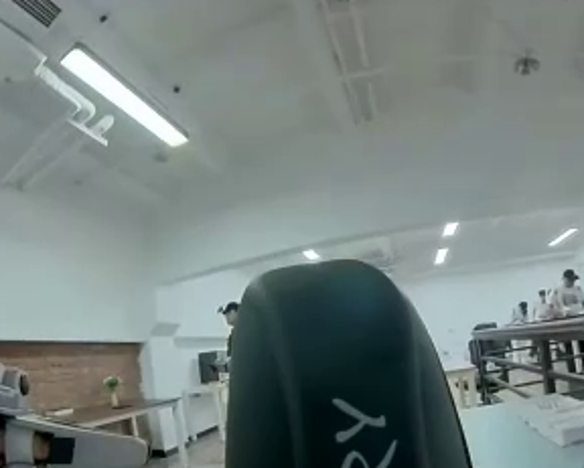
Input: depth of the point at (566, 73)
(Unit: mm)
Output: 2403 mm
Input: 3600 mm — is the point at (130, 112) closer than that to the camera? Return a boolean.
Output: true
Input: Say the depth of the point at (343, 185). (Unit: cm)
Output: 311.8 cm
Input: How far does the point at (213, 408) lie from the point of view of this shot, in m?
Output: 3.955 m
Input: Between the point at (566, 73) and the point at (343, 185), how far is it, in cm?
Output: 268.7 cm
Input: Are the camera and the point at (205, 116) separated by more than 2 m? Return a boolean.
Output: true
